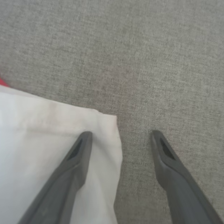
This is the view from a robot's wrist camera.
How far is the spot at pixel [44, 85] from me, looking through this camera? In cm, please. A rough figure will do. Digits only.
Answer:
10
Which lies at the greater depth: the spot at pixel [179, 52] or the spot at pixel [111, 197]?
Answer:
spot at pixel [179, 52]
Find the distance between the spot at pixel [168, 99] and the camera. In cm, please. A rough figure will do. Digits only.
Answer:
11
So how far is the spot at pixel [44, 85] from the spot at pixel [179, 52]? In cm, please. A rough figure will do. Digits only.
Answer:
9
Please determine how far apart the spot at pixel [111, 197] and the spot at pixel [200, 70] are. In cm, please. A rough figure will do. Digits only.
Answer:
10
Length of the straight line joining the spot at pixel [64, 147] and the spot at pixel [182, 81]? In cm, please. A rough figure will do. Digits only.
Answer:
8
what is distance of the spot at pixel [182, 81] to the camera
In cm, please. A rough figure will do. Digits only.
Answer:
11
